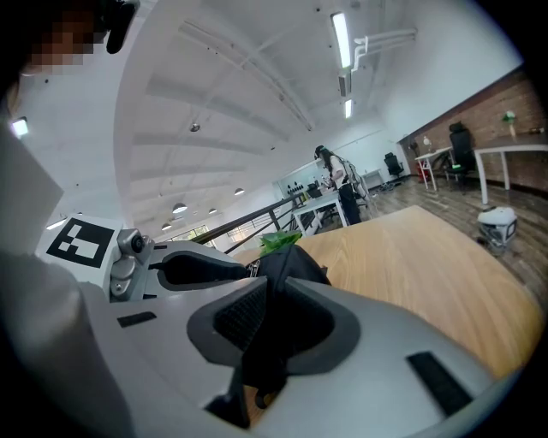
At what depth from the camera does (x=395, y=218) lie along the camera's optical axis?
0.419 meters

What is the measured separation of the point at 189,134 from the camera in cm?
284.3

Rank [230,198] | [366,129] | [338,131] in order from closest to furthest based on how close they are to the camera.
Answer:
1. [366,129]
2. [338,131]
3. [230,198]

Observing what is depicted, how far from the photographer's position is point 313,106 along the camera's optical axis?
11.328ft

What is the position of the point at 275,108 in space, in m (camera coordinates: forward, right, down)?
(3.203, -0.002, -3.210)

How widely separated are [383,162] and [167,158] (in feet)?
24.921

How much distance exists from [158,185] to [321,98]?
20.679ft

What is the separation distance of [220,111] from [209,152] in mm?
1872

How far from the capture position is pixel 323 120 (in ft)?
14.719

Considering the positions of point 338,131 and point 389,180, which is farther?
point 338,131

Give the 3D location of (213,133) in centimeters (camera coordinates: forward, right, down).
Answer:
(334.4, -189.0, -249.9)

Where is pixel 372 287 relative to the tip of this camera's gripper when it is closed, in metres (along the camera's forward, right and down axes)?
(0.109, 0.214, 0.103)

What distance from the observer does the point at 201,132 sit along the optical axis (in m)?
3.012

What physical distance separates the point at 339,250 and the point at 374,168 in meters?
5.664

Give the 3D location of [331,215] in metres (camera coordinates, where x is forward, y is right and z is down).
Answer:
(3.199, 1.471, -0.003)

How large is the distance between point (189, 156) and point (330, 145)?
18.276 feet

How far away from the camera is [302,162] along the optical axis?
19.610 feet

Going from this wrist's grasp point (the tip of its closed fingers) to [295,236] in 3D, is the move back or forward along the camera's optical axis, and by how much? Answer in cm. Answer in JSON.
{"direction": "forward", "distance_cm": 28.3}

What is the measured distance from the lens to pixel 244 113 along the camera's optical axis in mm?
3037

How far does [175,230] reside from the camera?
5.909 metres

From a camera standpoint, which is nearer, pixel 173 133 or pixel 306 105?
pixel 173 133

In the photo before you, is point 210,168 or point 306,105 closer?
point 306,105

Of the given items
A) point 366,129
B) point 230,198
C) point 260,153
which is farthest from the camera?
point 230,198

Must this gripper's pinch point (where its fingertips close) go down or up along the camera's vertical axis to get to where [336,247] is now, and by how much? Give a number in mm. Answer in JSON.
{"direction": "down", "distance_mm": 71}

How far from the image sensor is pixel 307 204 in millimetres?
2484

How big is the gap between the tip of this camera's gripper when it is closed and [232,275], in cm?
5.7

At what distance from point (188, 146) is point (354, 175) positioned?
174.62 inches
